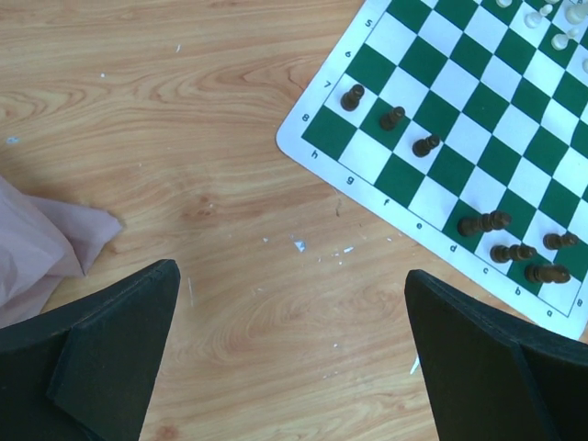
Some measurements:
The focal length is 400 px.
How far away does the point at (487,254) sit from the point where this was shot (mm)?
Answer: The point at (487,254) sits about 360 mm away.
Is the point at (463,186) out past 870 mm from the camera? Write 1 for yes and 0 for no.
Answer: 0
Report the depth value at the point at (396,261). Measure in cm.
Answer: Maybe 34.3 cm.
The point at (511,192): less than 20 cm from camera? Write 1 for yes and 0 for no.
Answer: 0
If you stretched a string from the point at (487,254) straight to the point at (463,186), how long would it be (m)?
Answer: About 0.065 m.
